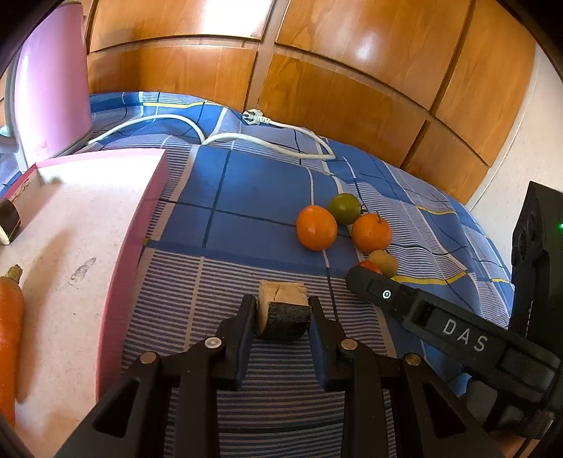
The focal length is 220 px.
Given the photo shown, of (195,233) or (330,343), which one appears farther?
(195,233)

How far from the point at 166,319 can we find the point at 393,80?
514mm

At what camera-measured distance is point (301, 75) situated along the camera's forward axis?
0.30m

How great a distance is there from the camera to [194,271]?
13.1 centimetres

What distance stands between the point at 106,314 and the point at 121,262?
0.03 meters

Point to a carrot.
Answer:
[11, 335]

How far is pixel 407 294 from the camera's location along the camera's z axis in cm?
9.3

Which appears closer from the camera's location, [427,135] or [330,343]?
[330,343]

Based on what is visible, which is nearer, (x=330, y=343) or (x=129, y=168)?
(x=330, y=343)

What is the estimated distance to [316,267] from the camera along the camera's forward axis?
165mm

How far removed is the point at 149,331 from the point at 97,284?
47 mm

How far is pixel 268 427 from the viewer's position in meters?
0.08

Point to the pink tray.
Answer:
[70, 226]

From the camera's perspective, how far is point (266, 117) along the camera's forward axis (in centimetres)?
36.2

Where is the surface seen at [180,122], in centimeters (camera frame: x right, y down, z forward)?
(-16.1, -19.8, 28.1)

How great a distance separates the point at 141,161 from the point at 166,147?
0.06 metres

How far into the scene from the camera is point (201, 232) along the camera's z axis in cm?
15.5

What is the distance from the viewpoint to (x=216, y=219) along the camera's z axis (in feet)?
0.55

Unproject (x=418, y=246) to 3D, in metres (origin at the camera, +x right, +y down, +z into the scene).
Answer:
(0.175, 0.001, 0.233)
